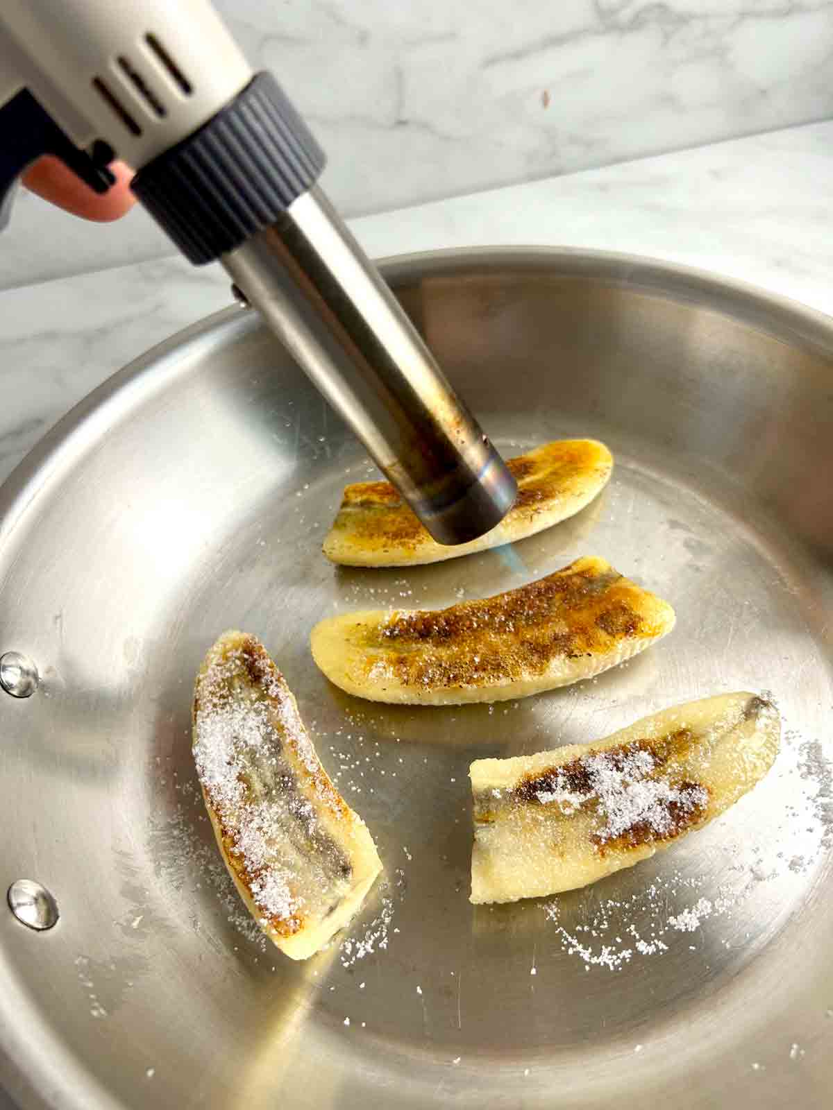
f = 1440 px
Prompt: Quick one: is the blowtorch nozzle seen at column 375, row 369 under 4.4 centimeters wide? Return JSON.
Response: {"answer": true}

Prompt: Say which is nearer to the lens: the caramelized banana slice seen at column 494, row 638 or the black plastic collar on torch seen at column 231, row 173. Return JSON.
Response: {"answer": "black plastic collar on torch"}

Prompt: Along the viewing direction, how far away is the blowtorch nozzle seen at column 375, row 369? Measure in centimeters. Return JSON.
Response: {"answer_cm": 29.5}

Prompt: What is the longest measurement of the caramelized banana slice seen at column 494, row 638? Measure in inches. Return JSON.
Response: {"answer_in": 3.5}

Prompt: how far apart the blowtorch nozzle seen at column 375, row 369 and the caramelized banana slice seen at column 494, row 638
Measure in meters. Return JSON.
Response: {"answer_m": 0.096}

